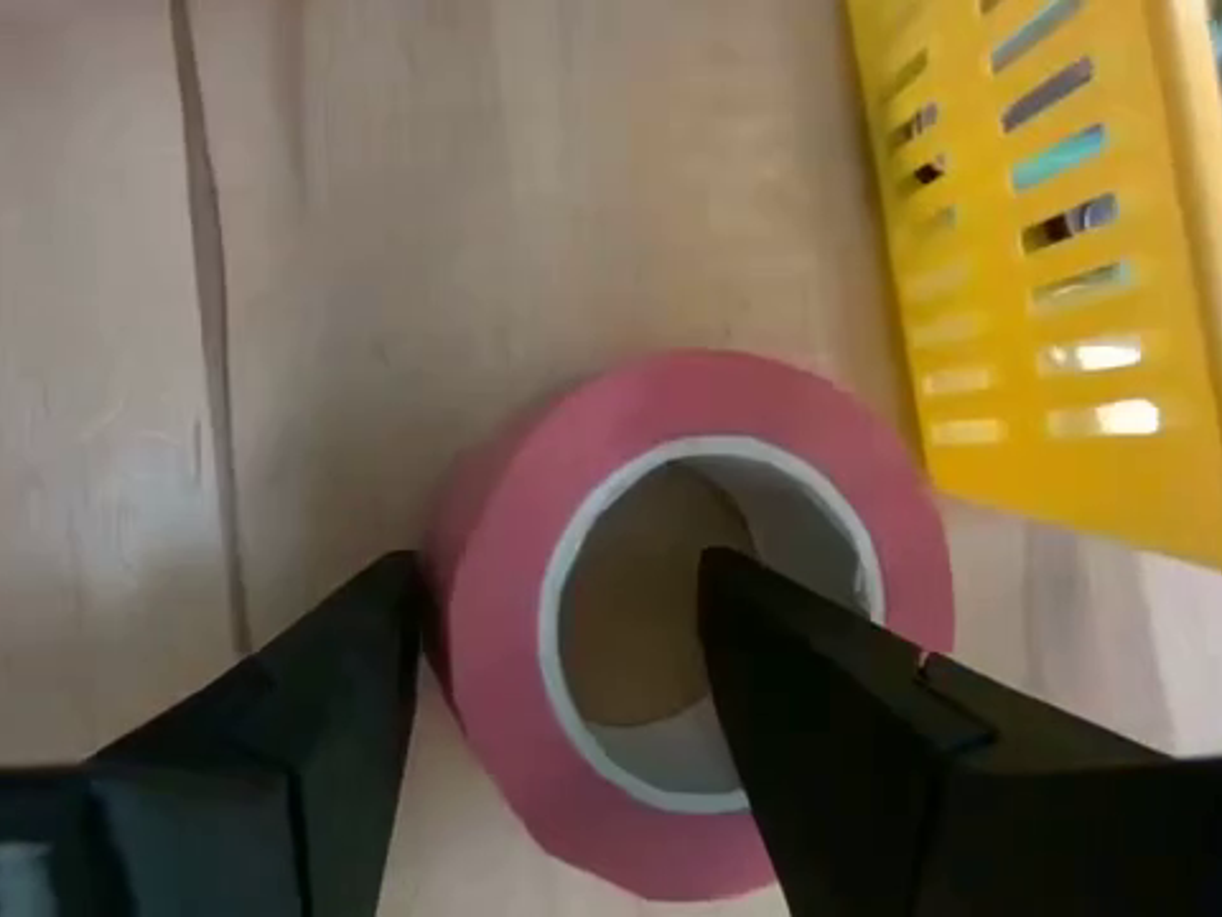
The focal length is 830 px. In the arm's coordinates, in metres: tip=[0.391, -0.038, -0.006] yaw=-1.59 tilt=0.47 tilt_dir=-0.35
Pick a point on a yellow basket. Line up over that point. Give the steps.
Yellow basket: pixel (1106, 365)
Where the gripper would land: (569, 594)
Error right in the image ≈ 0.047 m
Error up in the image ≈ 0.027 m
Image right, in the arm's axes = (cos(yaw), sin(yaw)) = (cos(-1.59), sin(-1.59)) = (-0.019, -1.000)
Image up, in the arm's axes = (-sin(yaw), cos(yaw)) = (1.000, -0.019)
Move = error right · image right + error up · image up = 0.047 · (-0.019, -1.000) + 0.027 · (1.000, -0.019) = (0.026, -0.048) m
Goal = tip + move = (0.391, -0.038) + (0.026, -0.048) = (0.417, -0.086) m
Distance to move = √(0.026² + (-0.048)²) = 0.055 m
Lined up already (within 0.02 m)? 0.055 ≥ 0.02, so no
